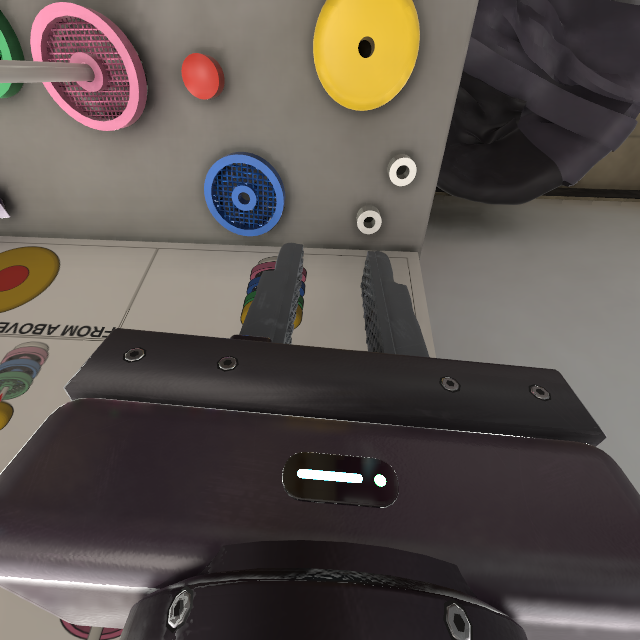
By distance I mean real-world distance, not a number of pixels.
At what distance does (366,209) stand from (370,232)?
0.017 meters

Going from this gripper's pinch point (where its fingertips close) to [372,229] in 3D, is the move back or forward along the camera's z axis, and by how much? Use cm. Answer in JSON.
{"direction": "forward", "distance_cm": 8.1}

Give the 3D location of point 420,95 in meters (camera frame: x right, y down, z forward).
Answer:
(0.063, -0.140, 0.201)

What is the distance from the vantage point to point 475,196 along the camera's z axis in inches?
24.02

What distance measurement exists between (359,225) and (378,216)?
0.050 feet

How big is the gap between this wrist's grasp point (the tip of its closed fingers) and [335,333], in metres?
0.065

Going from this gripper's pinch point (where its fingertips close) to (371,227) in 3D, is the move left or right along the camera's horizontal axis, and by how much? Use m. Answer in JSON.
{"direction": "right", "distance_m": 0.032}

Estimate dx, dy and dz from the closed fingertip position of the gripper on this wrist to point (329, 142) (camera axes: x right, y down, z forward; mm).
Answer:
(0, -94, 58)

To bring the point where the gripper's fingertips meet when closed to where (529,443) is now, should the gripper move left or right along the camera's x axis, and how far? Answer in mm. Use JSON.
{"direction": "right", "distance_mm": 34}

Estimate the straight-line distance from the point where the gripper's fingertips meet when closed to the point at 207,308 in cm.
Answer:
11.0

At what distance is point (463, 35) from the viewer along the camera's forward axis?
0.183 meters

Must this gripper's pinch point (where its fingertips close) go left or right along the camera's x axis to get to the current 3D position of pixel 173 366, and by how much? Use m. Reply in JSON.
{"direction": "left", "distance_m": 0.039}

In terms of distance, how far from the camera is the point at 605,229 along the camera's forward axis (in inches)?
28.87

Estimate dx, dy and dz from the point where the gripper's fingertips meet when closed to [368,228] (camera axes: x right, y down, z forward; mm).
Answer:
(30, -41, 81)

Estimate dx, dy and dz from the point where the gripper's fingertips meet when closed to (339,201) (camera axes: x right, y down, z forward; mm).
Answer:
(8, -62, 82)

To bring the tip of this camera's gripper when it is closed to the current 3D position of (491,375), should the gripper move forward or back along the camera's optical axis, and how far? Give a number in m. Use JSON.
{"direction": "back", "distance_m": 0.085}

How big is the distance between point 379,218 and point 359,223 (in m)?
0.015

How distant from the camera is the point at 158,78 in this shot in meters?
0.202

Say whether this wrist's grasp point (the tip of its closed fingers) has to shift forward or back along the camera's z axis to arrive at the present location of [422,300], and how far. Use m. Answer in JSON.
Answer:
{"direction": "forward", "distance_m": 0.070}

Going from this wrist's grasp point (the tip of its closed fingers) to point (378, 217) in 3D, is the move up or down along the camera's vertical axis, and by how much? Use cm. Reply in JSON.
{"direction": "up", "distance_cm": 4.8}
